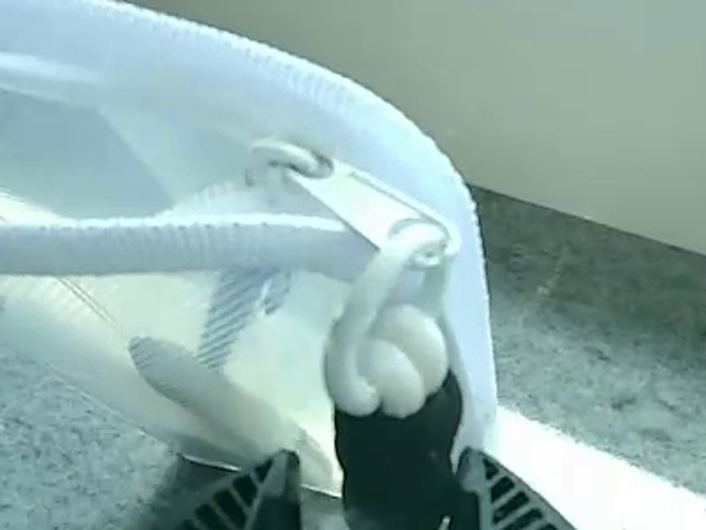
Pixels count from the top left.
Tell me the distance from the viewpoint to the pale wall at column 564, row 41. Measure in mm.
about 420 millimetres

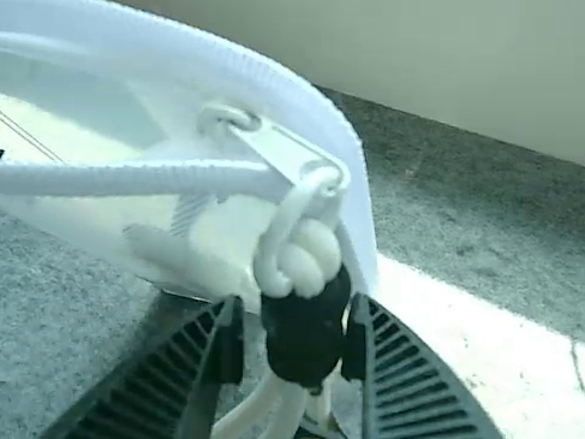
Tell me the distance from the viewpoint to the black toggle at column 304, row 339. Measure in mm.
about 114 millimetres

